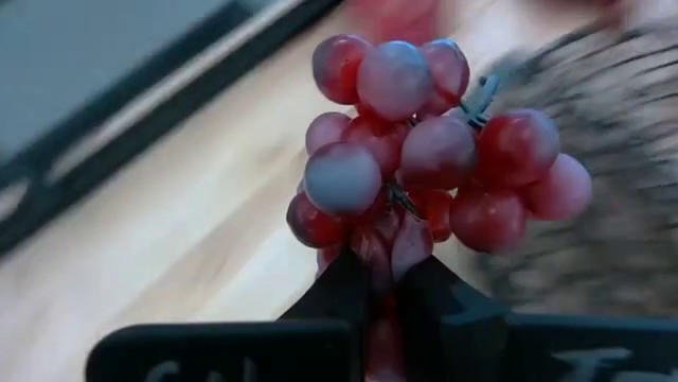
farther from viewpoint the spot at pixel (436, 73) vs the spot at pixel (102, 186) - The spot at pixel (102, 186).
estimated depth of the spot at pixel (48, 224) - 11in.
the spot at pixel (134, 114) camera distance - 13in.
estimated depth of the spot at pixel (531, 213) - 4in.
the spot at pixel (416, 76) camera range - 3in.
